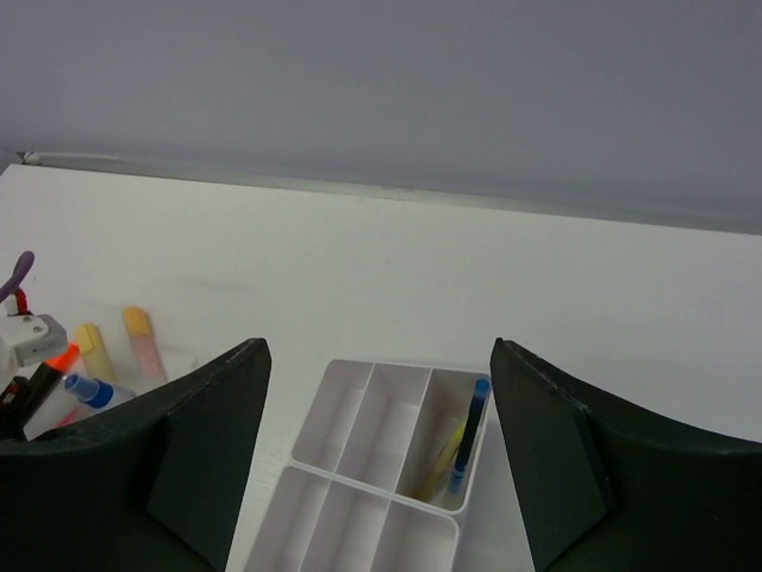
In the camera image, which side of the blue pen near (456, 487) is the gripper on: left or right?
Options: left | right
left
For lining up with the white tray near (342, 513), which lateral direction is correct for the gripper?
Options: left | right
left
